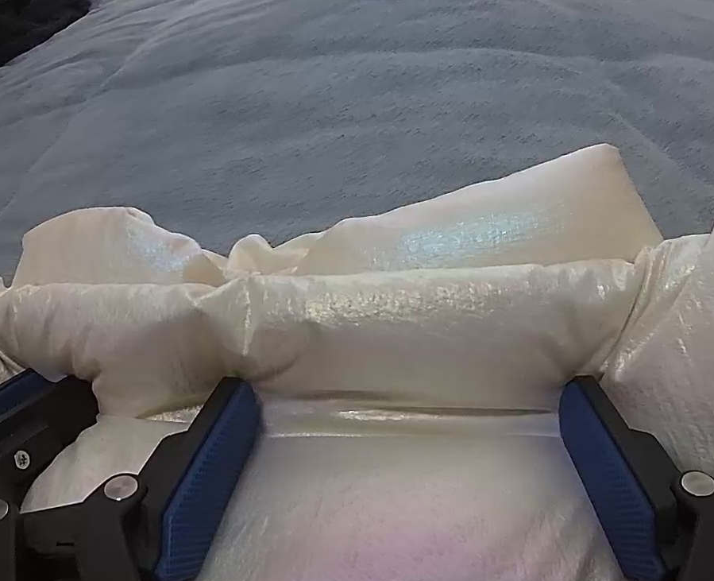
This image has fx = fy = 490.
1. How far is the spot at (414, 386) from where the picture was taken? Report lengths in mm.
roughly 113 mm
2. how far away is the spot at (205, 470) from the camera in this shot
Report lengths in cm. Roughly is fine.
roughly 9 cm
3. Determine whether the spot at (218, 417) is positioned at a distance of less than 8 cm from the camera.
no
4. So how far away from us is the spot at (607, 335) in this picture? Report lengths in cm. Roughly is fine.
roughly 10 cm
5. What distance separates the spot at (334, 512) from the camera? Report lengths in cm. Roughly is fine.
roughly 10 cm
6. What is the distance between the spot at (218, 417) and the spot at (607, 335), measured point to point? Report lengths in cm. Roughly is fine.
roughly 9 cm
